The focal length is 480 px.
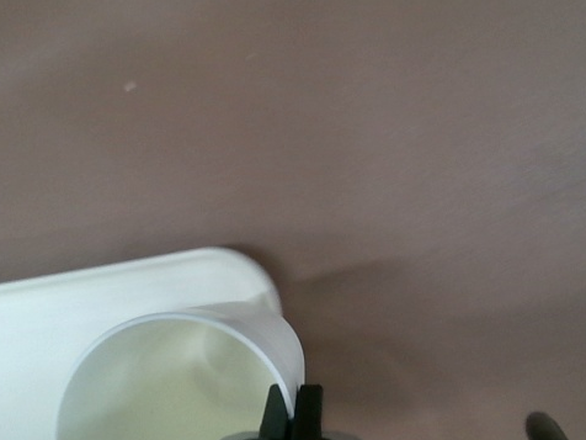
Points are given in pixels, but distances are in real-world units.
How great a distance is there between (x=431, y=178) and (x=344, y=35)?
3.27 inches

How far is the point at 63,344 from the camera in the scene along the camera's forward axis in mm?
252

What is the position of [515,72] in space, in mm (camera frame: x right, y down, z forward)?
(108, -72, 225)

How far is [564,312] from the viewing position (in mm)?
219

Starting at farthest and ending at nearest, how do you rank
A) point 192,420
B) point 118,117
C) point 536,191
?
1. point 118,117
2. point 536,191
3. point 192,420

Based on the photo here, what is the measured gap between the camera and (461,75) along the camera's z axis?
0.229 metres

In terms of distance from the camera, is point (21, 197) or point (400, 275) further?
point (21, 197)

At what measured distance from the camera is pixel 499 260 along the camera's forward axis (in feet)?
0.735

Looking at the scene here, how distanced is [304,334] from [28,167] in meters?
0.169

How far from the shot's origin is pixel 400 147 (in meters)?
0.232

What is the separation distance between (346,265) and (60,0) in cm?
20.3

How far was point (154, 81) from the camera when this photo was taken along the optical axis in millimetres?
252

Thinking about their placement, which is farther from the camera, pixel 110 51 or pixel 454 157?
pixel 110 51

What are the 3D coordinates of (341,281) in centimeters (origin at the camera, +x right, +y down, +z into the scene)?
(2.4, 3.1, 23.5)

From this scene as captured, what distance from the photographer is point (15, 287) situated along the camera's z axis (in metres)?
0.256

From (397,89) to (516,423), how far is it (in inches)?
6.83

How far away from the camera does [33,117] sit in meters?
0.261

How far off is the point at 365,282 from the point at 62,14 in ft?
0.690

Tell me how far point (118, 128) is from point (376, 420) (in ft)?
0.649

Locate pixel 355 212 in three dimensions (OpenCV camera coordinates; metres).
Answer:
(0.031, -0.004, 0.235)

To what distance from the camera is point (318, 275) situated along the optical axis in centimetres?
23.7

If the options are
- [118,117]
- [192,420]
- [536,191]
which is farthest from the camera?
[118,117]
